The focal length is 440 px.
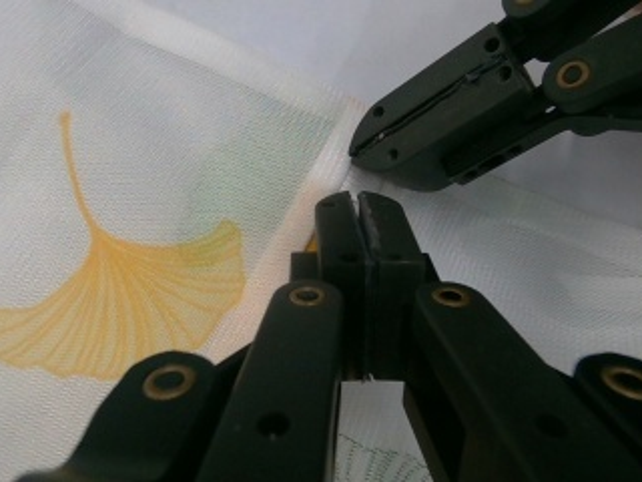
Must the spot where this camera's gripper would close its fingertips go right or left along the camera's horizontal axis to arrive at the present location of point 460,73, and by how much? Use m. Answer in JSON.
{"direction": "right", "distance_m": 0.022}

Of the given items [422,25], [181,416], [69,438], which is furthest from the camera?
[422,25]

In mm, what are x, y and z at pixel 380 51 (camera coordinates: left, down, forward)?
(-18, -57, 130)

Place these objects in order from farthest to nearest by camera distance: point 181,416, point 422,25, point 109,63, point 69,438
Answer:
point 422,25 → point 109,63 → point 69,438 → point 181,416

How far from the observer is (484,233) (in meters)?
0.114

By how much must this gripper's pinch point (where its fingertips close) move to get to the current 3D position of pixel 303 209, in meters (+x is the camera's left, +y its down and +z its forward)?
(0.010, -0.003, 0.001)

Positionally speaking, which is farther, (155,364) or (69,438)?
(69,438)

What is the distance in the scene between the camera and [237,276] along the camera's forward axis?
10.2 cm

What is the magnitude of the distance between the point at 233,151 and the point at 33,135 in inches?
1.86

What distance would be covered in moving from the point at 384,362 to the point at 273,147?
67 millimetres

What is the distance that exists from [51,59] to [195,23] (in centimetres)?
3.8

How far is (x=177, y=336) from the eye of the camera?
96mm

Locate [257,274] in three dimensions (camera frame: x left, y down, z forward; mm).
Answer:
(15, 8, 103)

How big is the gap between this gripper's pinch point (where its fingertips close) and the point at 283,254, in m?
0.017

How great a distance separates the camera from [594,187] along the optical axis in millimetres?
125

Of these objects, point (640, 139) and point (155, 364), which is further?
point (640, 139)

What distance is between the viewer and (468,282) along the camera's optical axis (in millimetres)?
106

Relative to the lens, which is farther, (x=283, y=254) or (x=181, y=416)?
(x=283, y=254)

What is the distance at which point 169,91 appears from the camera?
11.3cm

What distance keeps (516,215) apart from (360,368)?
7.2 centimetres

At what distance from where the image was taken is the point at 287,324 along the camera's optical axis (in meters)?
0.051

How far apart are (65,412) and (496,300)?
97 mm

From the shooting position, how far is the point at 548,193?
121 millimetres

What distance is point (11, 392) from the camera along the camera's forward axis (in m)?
0.088

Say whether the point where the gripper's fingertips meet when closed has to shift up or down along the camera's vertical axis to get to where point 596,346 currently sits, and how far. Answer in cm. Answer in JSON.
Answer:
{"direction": "down", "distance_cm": 2.9}

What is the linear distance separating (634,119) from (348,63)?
0.250ft

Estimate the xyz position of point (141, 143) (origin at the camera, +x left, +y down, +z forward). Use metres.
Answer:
(0.044, -0.024, 0.108)
